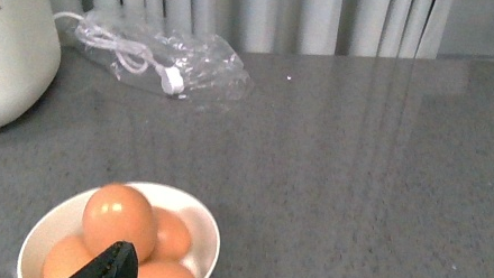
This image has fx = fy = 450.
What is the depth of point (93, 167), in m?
0.41
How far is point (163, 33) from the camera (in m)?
0.58
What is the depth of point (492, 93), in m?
0.63
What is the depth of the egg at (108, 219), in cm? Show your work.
Actual span ~ 4.1 cm
Opposite edges: (83, 216), (156, 226)
Apparent span = sqrt((156 - 83)**2 + (226 - 216)**2) = 74 px
Depth = focal length * actual span / apparent span = 450 * 4.1 / 74 = 24.9 cm
